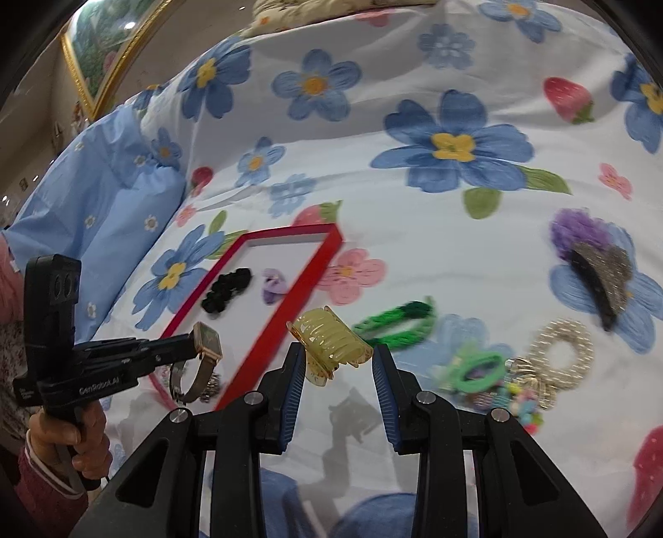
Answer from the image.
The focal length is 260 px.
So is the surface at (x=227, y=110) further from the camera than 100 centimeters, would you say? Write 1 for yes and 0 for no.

0

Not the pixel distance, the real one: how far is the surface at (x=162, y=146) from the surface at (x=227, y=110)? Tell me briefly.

The distance is about 34.8 centimeters.

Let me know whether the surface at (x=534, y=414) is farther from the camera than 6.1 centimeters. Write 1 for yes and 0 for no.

1

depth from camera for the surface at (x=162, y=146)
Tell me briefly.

I'd say 60.6 centimeters.

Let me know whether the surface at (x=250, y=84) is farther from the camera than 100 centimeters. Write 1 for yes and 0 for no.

0

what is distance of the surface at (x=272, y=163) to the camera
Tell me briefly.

The camera is 51.2 centimeters from the surface at (x=272, y=163).

